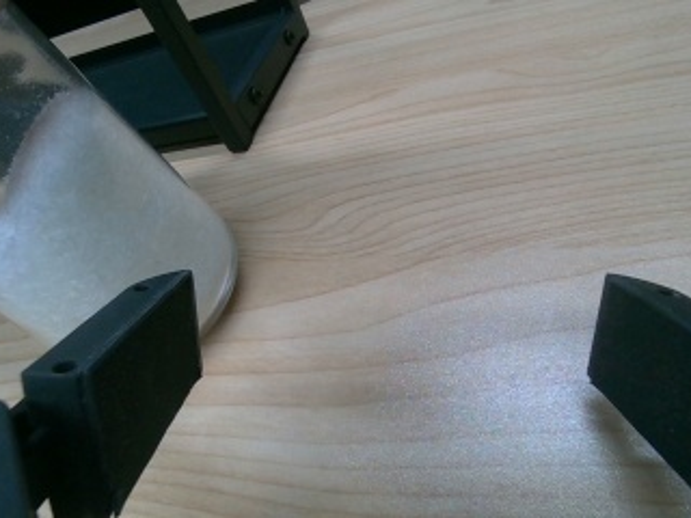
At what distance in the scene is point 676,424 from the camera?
0.264 feet

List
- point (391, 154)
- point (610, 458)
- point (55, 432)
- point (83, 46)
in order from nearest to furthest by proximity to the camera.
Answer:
point (55, 432) → point (610, 458) → point (391, 154) → point (83, 46)

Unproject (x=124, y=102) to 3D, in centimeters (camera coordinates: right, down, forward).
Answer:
(-16.1, -11.4, 34.3)

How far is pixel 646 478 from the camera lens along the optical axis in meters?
0.126

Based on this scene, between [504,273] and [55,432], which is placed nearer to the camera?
[55,432]

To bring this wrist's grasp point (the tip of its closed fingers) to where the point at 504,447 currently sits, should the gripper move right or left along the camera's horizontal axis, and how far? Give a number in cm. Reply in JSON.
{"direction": "right", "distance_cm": 3.8}

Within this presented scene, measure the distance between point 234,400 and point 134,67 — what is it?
12.29 inches

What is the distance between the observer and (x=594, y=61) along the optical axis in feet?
0.783

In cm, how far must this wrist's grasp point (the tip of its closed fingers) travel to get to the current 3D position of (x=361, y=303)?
8.2

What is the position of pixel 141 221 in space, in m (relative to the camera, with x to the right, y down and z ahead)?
(-0.074, -0.014, 0.171)

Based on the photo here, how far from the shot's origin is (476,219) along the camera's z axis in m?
0.201

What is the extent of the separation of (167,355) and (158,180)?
4.42 inches

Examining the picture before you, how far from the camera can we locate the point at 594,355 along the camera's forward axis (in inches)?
4.36

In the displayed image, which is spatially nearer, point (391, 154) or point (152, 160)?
point (152, 160)

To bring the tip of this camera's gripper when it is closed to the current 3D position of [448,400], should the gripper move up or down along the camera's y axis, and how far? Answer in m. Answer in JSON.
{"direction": "down", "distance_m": 0.041}

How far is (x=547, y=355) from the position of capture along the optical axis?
155 mm

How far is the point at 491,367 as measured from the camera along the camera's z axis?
159 millimetres

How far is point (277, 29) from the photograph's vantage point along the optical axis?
33.3cm

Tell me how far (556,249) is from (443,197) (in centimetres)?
5.7

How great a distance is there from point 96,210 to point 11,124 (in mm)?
34

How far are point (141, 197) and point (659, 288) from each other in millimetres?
161

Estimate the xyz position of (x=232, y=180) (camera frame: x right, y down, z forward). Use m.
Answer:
(-0.067, -0.047, 0.279)

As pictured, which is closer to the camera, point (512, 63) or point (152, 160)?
point (152, 160)

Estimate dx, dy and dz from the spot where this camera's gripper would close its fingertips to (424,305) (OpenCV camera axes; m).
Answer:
(0.020, 0.012, 0.071)

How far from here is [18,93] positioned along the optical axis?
0.140 m

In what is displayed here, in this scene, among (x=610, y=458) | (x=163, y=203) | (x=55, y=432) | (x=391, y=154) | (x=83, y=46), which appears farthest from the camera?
(x=83, y=46)

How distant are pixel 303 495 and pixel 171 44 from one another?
227 millimetres
